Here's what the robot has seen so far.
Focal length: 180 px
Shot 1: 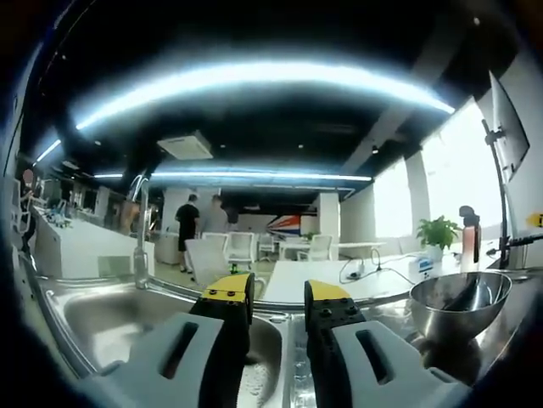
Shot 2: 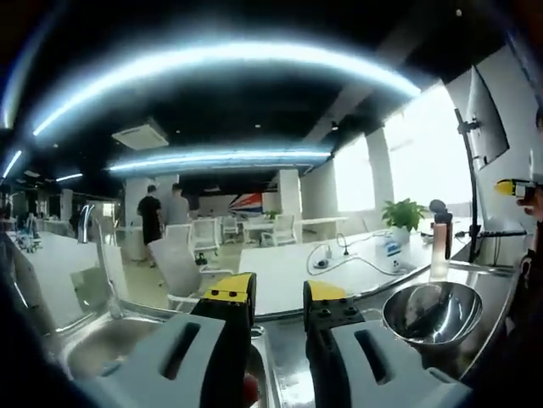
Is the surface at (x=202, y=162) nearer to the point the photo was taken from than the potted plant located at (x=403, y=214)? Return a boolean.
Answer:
False
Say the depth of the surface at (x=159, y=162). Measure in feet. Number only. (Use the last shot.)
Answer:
12.2
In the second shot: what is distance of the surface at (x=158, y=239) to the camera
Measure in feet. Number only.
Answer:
9.4
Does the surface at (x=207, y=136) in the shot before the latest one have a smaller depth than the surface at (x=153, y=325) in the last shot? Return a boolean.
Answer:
False
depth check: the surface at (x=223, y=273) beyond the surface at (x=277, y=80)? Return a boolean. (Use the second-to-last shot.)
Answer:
False
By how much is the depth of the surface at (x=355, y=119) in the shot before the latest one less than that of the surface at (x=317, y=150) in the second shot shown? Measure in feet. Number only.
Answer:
7.8
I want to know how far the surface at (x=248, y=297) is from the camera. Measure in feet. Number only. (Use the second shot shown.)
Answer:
0.3
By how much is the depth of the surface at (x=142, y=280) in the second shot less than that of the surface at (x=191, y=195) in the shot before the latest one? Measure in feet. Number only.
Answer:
4.8
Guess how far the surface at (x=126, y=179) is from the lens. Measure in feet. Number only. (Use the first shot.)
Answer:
12.6
